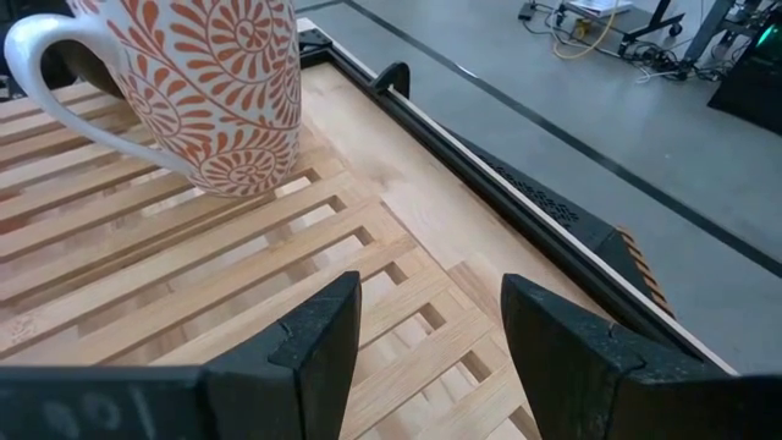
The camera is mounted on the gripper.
Trimming one side off the image so that the white handle is cut out, which side goes, the left or right? Answer: left
With x growing to the right, is centre_x minus the white handle's x less than zero? Answer: no
Judging by the camera image, is 'the gripper is not to the left of the patterned mug' true or false? Answer: true
Is the patterned mug lost if only the left half of the frame is kept? Answer: no
